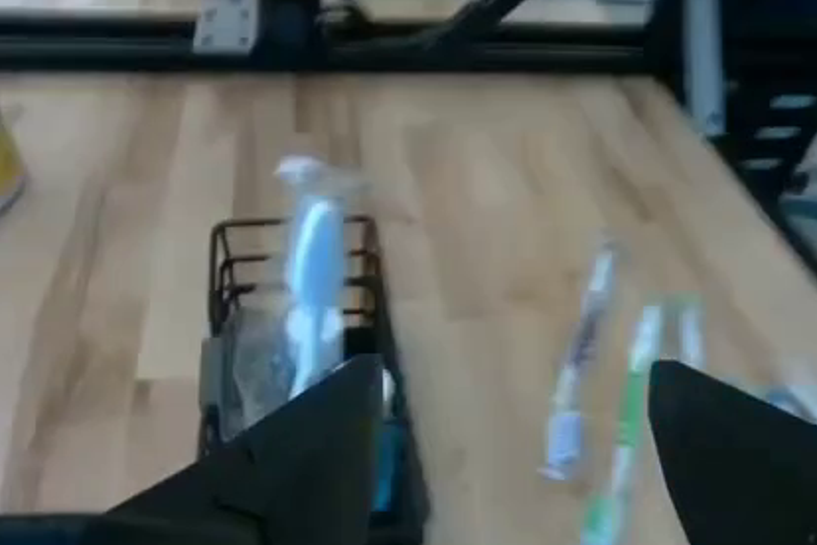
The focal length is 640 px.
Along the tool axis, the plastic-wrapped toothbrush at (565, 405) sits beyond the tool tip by 28.5 centimeters.
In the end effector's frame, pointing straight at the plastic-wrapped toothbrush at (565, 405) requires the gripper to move down.
